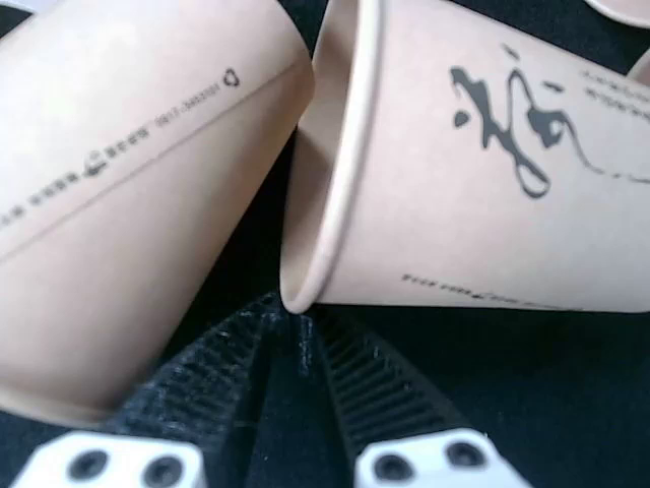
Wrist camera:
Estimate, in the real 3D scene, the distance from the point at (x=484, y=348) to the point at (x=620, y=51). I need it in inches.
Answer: Straight line: 4.1 in.
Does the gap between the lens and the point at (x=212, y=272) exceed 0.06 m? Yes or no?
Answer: Yes.
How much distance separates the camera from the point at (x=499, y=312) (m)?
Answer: Depth: 0.139 m.
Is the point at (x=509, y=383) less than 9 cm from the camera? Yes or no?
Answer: No.
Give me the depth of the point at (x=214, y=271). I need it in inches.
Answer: I'd say 5.4 in.
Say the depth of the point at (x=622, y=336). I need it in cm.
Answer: 14.1 cm, roughly.
